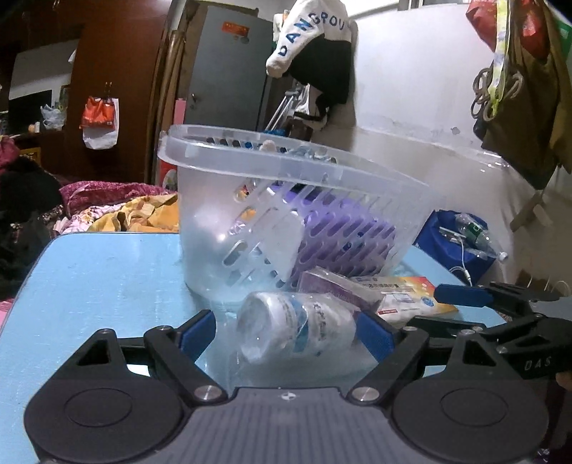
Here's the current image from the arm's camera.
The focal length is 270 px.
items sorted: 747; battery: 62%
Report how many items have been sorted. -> 747 items.
Find the distance between the surface at x=274, y=128 and the camera. I need it in m. Use a full sentence. -> The surface at x=274, y=128 lies at roughly 1.76 metres from the camera.
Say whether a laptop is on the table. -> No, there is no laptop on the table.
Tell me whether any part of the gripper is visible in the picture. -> Yes, it is.
Where along the depth axis is the point at x=405, y=71, counting from the camera in m? Use a full sentence. -> From the lens, the point at x=405, y=71 is about 0.86 metres away.
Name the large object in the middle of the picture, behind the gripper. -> A white plastic bin.
